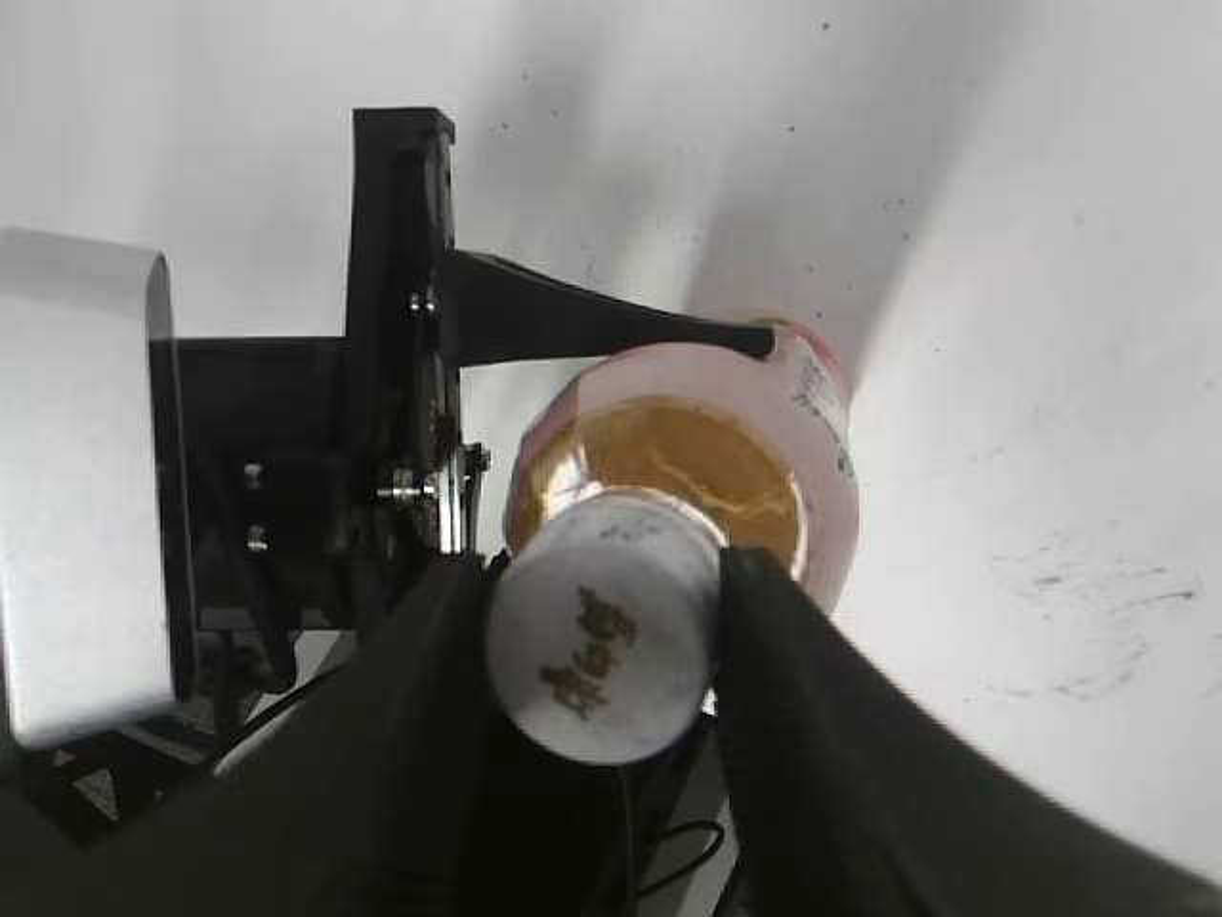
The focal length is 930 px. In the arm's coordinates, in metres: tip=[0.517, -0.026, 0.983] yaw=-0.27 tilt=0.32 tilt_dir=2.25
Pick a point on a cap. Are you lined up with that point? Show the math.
Cap: pixel (600, 619)
Spot straight below the gripper: (606, 619)
Offset right in the image ≈ 0.002 m
Offset up in the image ≈ 0.006 m
Image right, in the arm's axes = (cos(yaw), sin(yaw)) = (cos(-0.27), sin(-0.27)) = (0.964, -0.267)
Image up, in the arm's axes = (-sin(yaw), cos(yaw)) = (0.267, 0.964)
Move = offset right × image right + offset up × image up = 0.002 × (0.964, -0.267) + 0.006 × (0.267, 0.964) = (0.004, 0.005) m
Target = tip + move = (0.517, -0.026) + (0.004, 0.005) = (0.521, -0.021) m
Length of the move = √(0.004² + 0.005²) = 0.006 m
Lined up (within 0.02 m)? 0.006 < 0.02, so yes
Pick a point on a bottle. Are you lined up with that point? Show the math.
Bottle: pixel (676, 453)
Spot straight below the gripper: (606, 619)
Offset right in the image ≈ 0.003 m
Offset up in the image ≈ 0.013 m
Image right, in the arm's axes = (cos(yaw), sin(yaw)) = (cos(-0.27), sin(-0.27)) = (0.964, -0.267)
Image up, in the arm's axes = (-sin(yaw), cos(yaw)) = (0.267, 0.964)
Move = offset right × image right + offset up × image up = 0.003 × (0.964, -0.267) + 0.013 × (0.267, 0.964) = (0.006, 0.012) m
Target = tip + move = (0.517, -0.026) + (0.006, 0.012) = (0.523, -0.014) m
Length of the move = √(0.006² + 0.012²) = 0.013 m
Lined up (within 0.02 m)? 0.013 < 0.02, so yes
